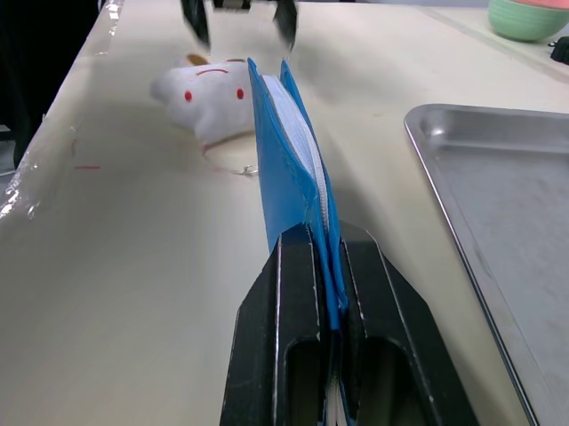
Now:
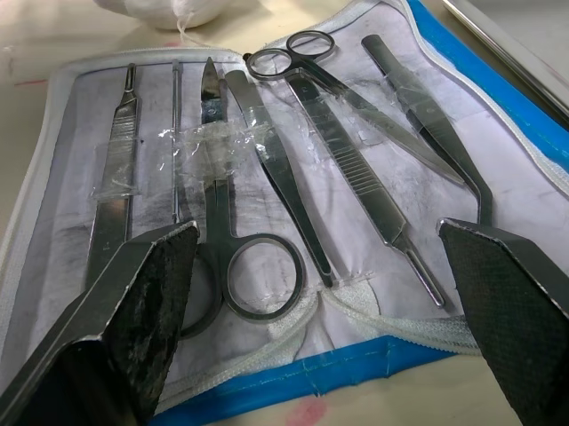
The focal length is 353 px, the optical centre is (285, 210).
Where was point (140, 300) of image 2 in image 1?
on the gripper
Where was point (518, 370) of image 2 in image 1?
on the gripper
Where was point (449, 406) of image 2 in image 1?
out of view
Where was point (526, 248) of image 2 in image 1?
on the gripper
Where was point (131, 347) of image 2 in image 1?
on the gripper
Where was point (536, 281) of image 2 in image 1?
on the gripper
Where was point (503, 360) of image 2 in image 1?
on the gripper
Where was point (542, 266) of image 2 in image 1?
on the gripper
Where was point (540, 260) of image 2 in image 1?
on the gripper
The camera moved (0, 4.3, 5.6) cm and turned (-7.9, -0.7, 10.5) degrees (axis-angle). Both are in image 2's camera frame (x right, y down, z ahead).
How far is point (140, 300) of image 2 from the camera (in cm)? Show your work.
Same point in image 1: it moves with the camera, so can't triangulate
Estimated depth: about 6.5 cm
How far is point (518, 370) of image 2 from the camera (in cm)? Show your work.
Same point in image 1: it moves with the camera, so can't triangulate
Estimated depth: about 6.6 cm
